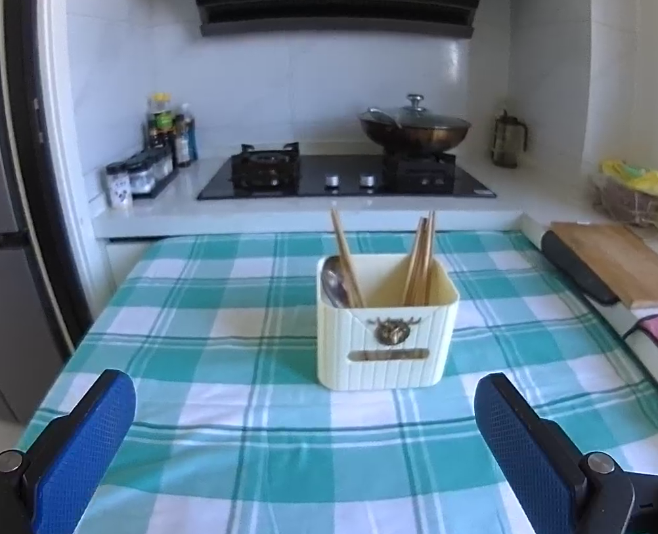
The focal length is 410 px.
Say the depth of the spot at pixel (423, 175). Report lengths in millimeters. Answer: 1069 mm
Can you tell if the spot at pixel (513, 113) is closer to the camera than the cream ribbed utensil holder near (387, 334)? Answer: nope
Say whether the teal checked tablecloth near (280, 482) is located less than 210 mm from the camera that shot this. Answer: nope
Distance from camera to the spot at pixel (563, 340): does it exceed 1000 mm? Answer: nope
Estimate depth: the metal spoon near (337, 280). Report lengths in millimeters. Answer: 525 mm
